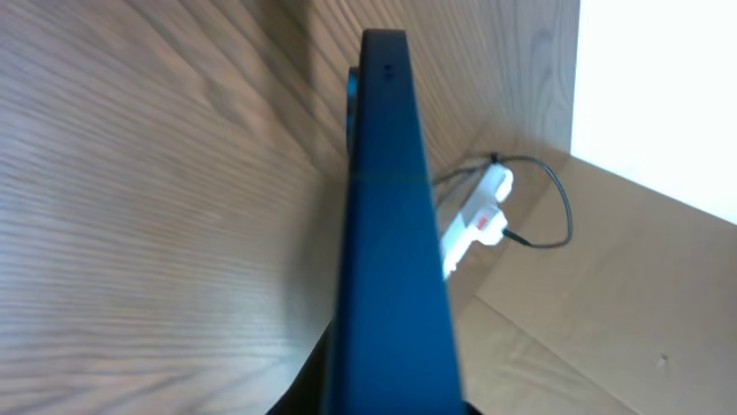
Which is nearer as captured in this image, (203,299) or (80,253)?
(80,253)

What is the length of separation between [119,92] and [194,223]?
0.272 feet

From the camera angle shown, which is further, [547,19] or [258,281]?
[547,19]

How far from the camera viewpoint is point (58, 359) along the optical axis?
195mm

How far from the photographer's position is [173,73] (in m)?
0.166

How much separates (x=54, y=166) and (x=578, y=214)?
3.042 feet

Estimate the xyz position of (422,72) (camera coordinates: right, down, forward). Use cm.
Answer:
(4.1, -11.0, 30.4)

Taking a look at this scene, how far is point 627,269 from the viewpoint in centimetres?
77.3

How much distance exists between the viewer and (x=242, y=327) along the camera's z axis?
0.301m

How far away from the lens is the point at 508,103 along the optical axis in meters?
0.472

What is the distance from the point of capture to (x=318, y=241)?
31.8 cm

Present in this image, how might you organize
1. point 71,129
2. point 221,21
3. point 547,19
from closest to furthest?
point 71,129 < point 221,21 < point 547,19

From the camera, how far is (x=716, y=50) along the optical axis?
42.8cm

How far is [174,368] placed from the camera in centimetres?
26.6

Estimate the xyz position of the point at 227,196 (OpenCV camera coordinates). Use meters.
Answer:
(-0.086, -0.006, 0.223)

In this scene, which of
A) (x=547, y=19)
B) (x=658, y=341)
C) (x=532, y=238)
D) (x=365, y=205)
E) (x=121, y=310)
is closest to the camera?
(x=365, y=205)

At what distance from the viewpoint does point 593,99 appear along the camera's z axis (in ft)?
2.180

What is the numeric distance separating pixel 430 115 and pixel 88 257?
27.8cm

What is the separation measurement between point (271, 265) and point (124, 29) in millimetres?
183

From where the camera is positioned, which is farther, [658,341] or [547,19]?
[658,341]

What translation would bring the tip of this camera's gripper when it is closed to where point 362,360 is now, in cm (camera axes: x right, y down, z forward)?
(0.0, -1.4, -4.6)

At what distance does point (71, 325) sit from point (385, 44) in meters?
0.209

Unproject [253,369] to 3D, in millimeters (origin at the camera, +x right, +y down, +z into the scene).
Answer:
(-109, 151, 346)

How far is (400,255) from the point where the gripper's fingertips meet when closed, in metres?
0.043

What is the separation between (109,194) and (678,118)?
731mm

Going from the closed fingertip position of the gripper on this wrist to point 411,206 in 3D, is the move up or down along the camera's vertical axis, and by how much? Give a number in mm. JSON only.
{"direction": "up", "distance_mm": 34}

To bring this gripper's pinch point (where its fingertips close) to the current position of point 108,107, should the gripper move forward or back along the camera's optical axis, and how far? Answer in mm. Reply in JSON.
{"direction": "forward", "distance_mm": 59}
